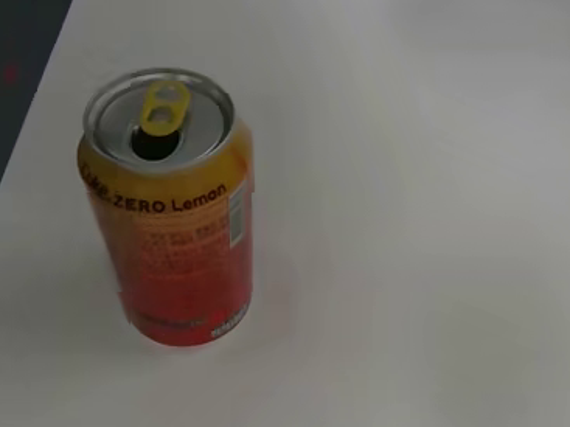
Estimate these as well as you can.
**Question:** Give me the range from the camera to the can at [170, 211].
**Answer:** About 8.5 inches

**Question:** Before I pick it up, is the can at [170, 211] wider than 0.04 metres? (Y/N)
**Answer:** Y

